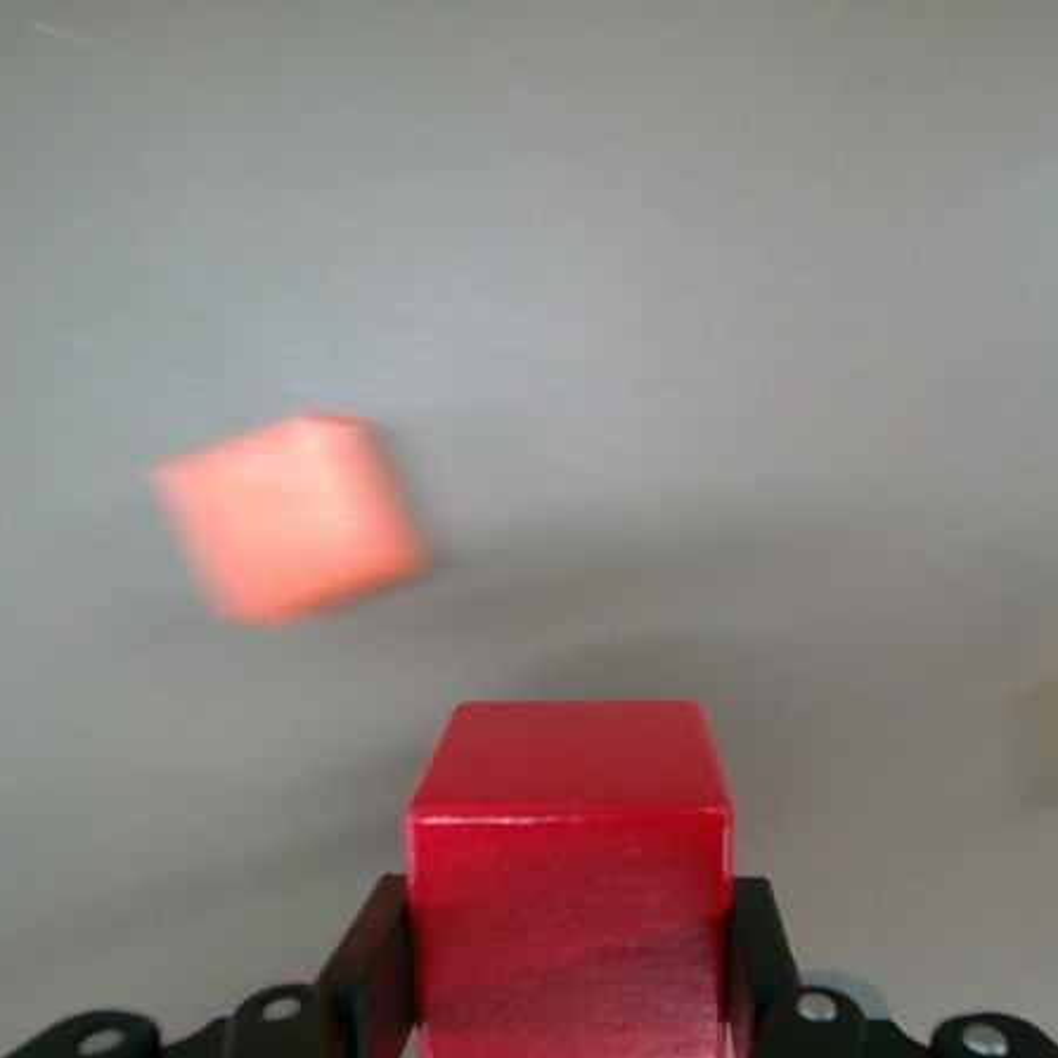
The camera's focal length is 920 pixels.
The way the red block at x=566, y=822 must go, vertically in the frame, to land at the orange cube at x=287, y=514 is up.
Moving the orange cube at x=287, y=514 over to the red block at x=566, y=822 requires a horizontal shift in the frame to the right.
toward the red block at x=566, y=822, the camera-relative depth direction for the orange cube at x=287, y=514: closer
